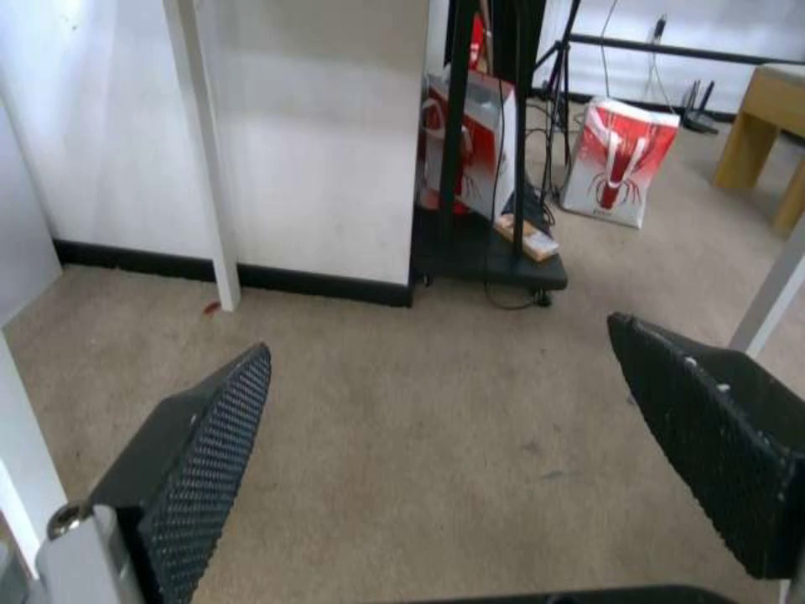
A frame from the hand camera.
Input: Can I get the width of the bag at pixel (625, 141)? Give it in feet. Roughly is fine. Return JSON.
Output: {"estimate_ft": 1}
